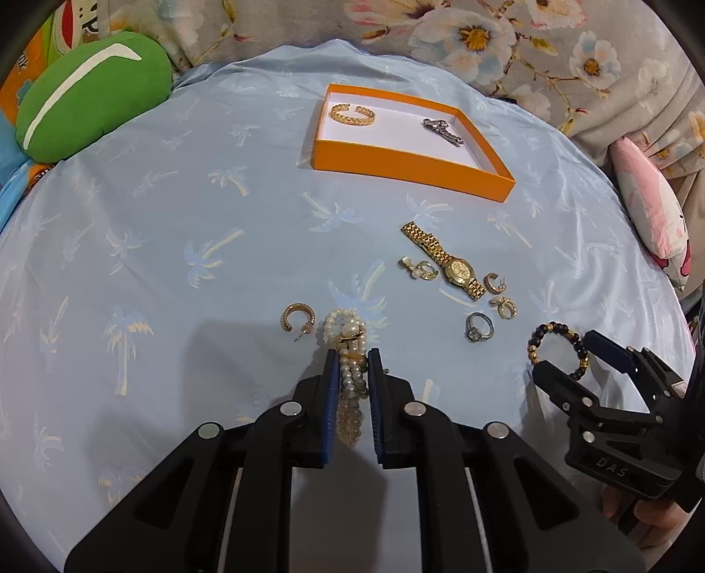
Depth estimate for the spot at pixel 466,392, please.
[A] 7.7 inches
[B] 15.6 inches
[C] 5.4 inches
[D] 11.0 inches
C
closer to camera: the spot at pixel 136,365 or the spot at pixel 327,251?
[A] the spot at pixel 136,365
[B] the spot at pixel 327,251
A
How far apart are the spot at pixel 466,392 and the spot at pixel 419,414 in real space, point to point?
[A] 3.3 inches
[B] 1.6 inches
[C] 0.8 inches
A
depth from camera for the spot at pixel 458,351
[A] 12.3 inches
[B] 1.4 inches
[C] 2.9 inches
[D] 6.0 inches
D
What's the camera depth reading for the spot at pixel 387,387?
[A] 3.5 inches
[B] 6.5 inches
A
